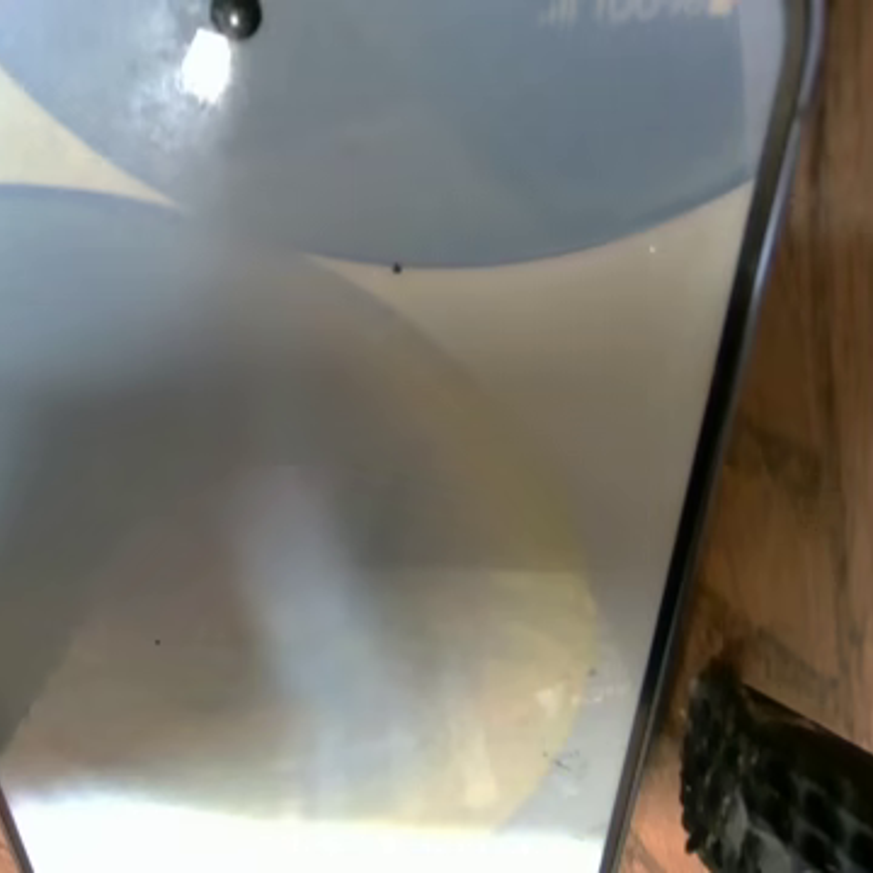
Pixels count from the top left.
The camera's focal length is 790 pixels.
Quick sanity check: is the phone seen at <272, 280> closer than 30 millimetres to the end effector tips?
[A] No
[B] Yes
[A]
